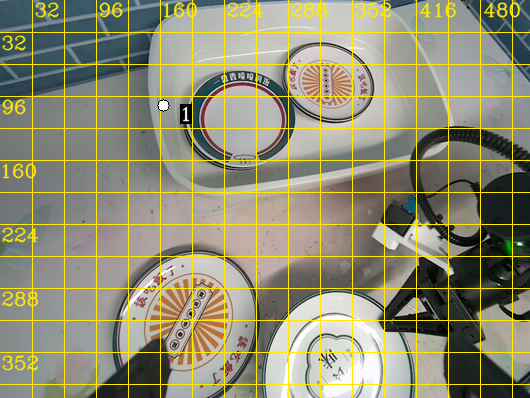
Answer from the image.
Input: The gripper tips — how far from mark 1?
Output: 42.9 cm
